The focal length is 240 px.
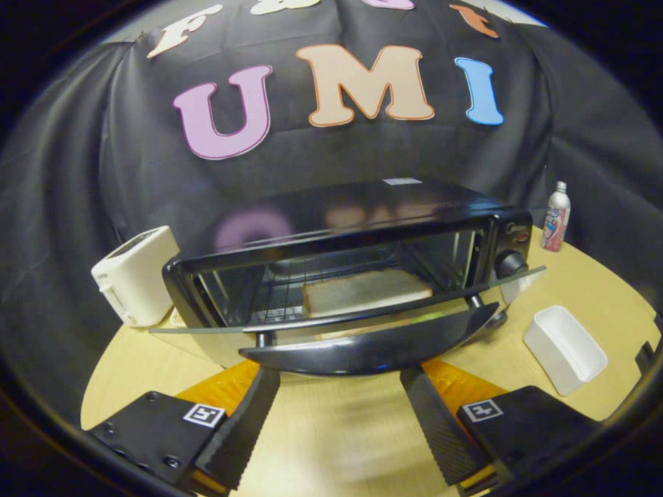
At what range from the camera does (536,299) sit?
0.959ft

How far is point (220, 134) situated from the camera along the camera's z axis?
53.7 cm

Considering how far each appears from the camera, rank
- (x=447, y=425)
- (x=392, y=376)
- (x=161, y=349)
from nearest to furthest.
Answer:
1. (x=447, y=425)
2. (x=392, y=376)
3. (x=161, y=349)

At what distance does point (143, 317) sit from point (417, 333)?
0.456 metres

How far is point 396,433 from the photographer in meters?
0.159

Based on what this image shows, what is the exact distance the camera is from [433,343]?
9.5cm

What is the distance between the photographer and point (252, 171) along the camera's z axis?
0.595 metres

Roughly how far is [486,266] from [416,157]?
0.536 metres

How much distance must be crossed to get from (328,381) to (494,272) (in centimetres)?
22.1

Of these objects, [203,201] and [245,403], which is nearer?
[245,403]

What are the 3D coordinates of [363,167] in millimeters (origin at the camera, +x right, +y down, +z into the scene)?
(84, -251, 616)

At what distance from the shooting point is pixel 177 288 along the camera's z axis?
16.2 centimetres

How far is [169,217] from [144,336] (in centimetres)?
46.0

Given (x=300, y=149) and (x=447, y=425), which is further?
(x=300, y=149)

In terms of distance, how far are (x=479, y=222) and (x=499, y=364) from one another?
0.206 metres

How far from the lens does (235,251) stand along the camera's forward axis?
161 millimetres

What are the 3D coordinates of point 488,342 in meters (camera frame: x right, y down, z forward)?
(0.204, 0.139, 0.244)

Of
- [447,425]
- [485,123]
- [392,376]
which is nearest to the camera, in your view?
[447,425]

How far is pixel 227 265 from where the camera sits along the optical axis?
16.3 cm

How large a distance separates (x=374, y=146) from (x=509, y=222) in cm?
50.7

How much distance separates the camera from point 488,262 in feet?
0.625

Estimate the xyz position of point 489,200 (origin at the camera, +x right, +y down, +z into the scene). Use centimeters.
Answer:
(16.2, -5.9, 20.9)

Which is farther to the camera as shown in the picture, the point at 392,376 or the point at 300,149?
the point at 300,149
